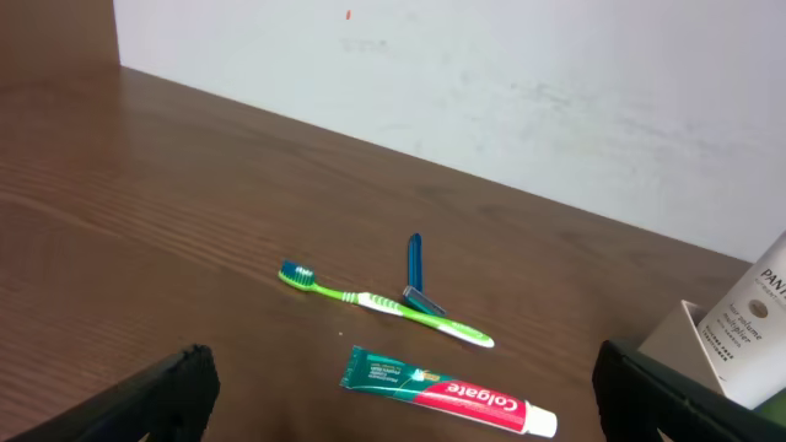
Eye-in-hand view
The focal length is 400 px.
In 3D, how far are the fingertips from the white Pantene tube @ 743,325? ~25.8cm
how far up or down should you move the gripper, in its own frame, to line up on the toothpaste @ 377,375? down: 13.8cm
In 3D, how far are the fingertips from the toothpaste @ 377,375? ~18.7cm
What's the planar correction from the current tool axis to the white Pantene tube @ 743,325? right: 21.2cm, down: 9.0cm
